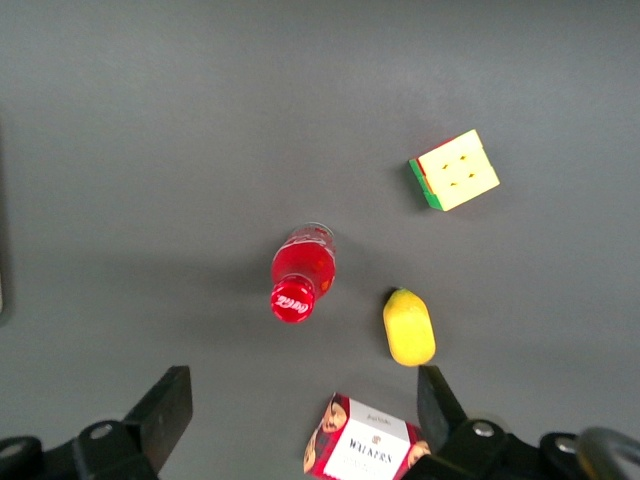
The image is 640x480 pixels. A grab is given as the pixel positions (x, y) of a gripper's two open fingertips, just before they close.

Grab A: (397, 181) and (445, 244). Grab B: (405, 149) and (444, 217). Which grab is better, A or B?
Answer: B

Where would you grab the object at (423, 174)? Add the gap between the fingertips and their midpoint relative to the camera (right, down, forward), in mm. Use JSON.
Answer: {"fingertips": [[422, 138], [467, 206]], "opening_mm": 84, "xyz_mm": [122, -68, 388]}

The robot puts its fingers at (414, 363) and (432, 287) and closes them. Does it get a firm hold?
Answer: No

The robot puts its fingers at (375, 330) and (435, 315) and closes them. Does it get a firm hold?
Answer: Yes

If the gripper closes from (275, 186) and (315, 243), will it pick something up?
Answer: No

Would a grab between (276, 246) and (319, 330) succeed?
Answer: Yes

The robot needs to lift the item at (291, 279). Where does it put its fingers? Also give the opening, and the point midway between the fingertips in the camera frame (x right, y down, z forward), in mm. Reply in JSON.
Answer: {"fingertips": [[261, 278], [331, 299]], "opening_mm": 48, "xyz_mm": [-18, 32, 254]}

